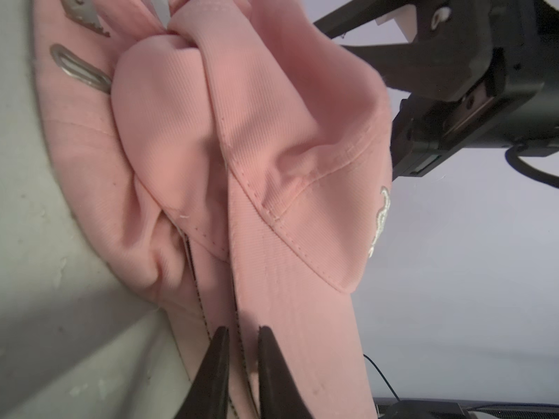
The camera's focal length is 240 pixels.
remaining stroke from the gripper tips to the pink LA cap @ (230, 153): 3.0 centimetres.
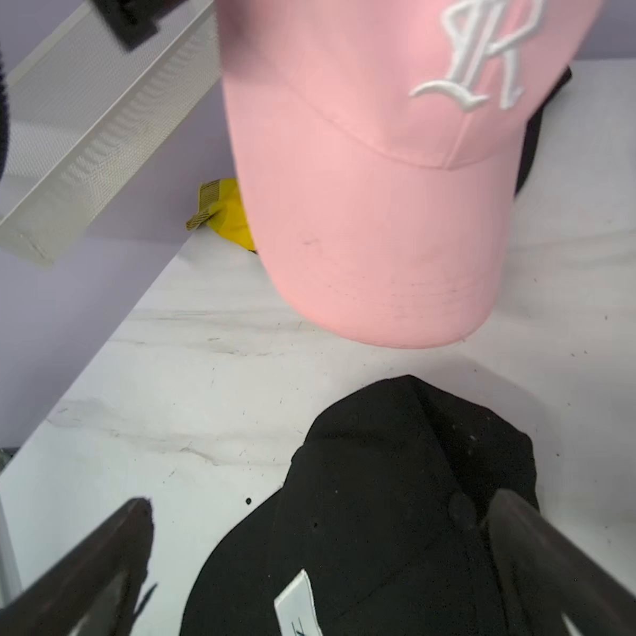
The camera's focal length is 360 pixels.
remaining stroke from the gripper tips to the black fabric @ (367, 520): 5.4 centimetres.
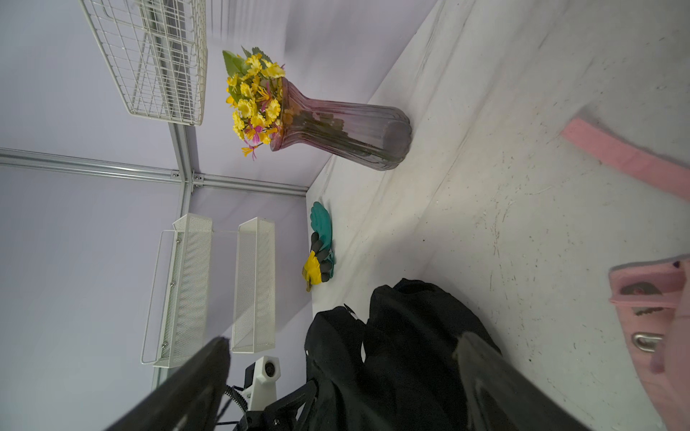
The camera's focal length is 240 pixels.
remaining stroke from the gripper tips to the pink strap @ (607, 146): 13.4 centimetres.
